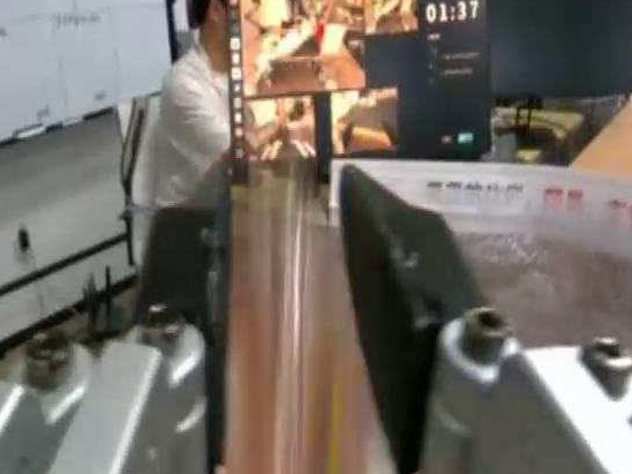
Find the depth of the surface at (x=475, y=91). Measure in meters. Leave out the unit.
1.36
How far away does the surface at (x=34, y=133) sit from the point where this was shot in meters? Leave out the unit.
2.49
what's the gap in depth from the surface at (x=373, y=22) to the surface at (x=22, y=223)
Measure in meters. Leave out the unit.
1.32
